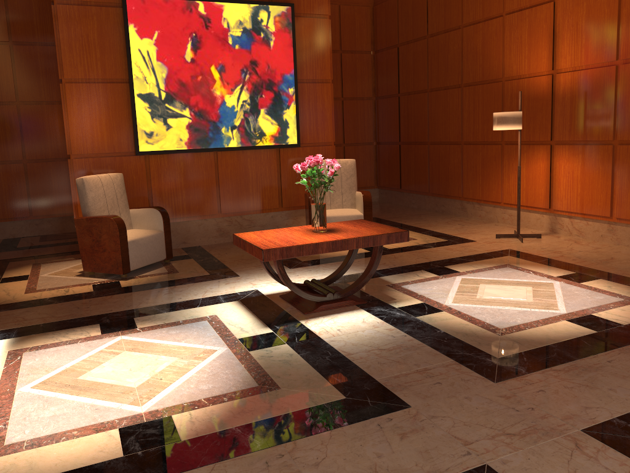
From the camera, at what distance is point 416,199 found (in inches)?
355

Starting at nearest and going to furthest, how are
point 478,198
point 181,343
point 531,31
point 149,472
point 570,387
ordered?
point 149,472, point 570,387, point 181,343, point 531,31, point 478,198

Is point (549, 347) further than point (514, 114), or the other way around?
point (514, 114)

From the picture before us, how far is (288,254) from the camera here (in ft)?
12.2

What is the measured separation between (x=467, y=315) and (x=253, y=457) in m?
2.07

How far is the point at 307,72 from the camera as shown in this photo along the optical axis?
689cm

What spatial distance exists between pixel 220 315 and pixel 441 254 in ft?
8.55

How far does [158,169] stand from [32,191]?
104 inches

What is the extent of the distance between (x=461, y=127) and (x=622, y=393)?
561 centimetres

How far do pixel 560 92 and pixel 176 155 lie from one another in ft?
14.6

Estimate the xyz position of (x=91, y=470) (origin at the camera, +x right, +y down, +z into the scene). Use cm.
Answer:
(-89, 101, 217)

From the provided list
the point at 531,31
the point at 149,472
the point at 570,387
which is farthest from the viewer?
the point at 531,31

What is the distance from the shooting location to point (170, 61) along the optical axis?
614 centimetres

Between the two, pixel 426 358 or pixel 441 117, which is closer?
pixel 426 358

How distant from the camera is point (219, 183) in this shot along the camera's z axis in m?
6.60

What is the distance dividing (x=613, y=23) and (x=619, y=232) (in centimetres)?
214

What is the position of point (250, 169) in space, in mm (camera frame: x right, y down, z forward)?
(-794, -555, 6736)

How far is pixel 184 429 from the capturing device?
2441 millimetres

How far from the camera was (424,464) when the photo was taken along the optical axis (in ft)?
6.93

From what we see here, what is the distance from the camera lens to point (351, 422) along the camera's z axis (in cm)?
244

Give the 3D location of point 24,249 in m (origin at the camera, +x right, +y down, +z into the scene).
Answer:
(-3.64, 0.44, 6.83)

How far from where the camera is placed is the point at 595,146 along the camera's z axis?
582 cm

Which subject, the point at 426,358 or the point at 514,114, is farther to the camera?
the point at 514,114
